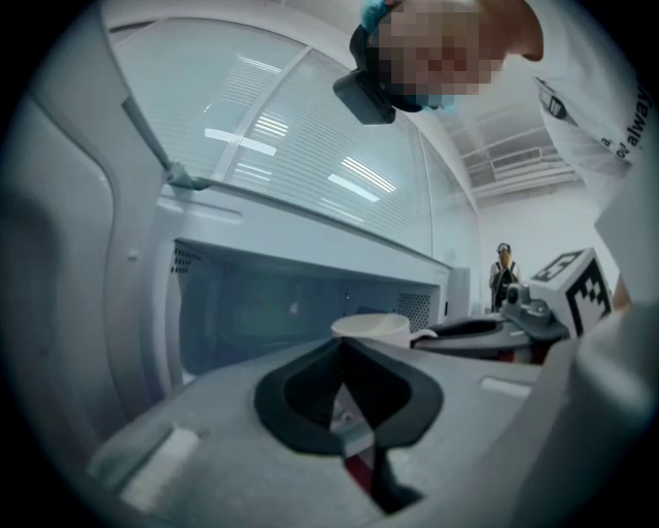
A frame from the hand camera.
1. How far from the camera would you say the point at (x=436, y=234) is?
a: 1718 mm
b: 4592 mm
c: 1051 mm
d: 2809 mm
c
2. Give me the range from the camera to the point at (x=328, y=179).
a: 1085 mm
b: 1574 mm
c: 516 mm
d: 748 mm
c
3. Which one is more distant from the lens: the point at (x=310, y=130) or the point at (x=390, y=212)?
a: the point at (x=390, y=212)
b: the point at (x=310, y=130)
a
